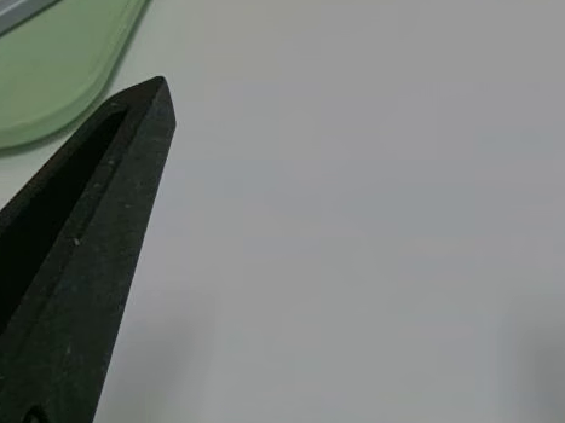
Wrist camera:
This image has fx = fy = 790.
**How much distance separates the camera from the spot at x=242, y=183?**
25.6 cm

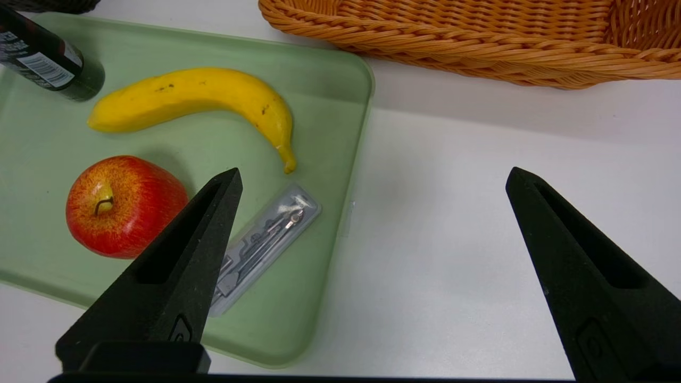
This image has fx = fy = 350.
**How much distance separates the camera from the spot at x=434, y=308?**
26.6 cm

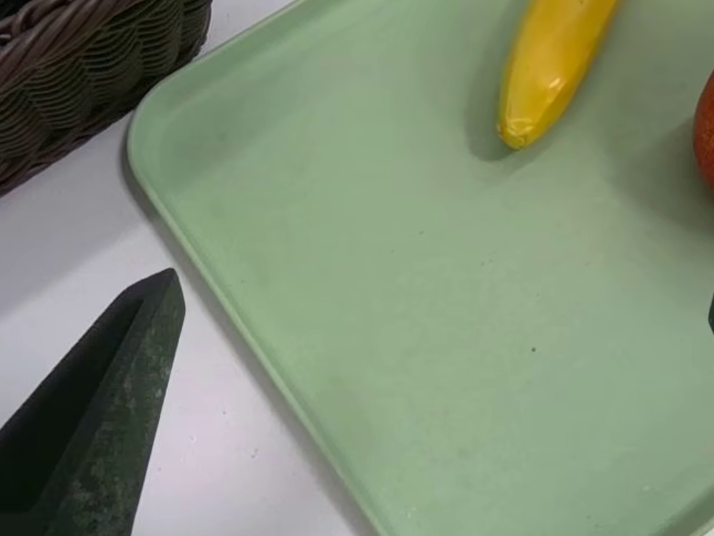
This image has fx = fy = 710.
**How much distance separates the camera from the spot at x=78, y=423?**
8.6 cm

